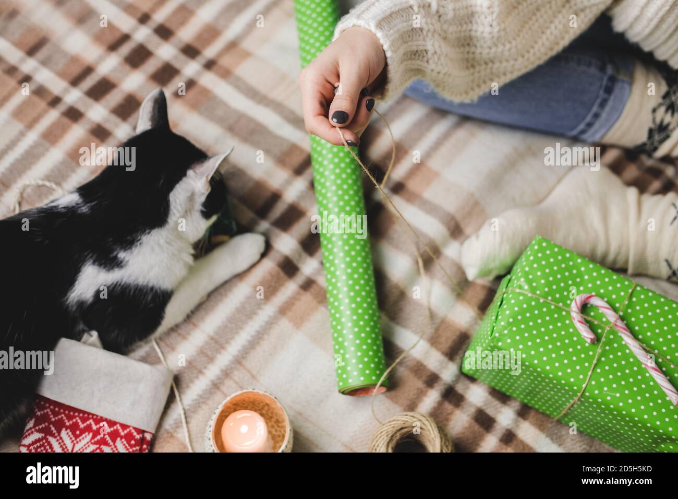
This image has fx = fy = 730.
nearer the camera, the lit candle or the blue jeans ... the lit candle
direct distance the ceramic candle holder at pixel 257,406–the lit candle at pixel 245,433 ... 0.037 m
the ceramic candle holder camera distance ... 0.612 m
lens-to-pixel 515,105 distance ... 0.697 m
the spool of twine z distance from camera ... 0.613 m
camera depth of pixel 7,97 ... 0.748 m
